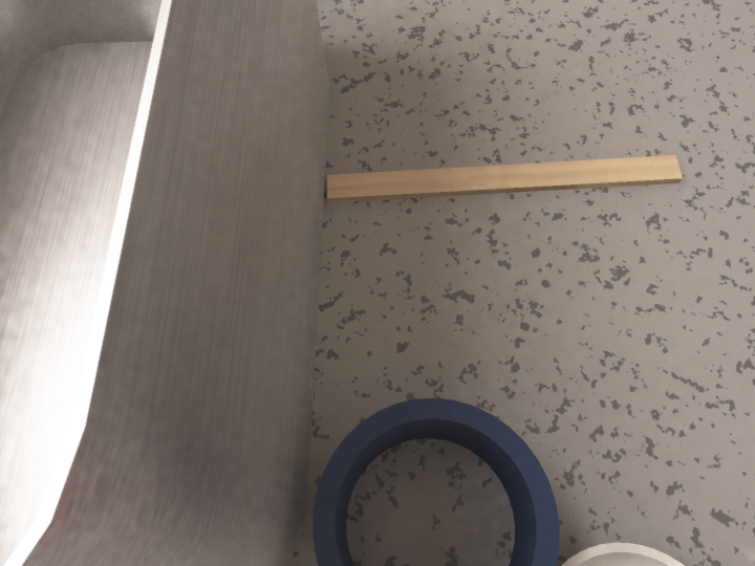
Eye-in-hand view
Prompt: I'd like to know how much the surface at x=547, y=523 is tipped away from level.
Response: 0 deg

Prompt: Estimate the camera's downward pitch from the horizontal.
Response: 66 deg

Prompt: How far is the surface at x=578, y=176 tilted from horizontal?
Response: 0 deg

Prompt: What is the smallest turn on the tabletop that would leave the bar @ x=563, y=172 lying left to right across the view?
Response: 2 deg

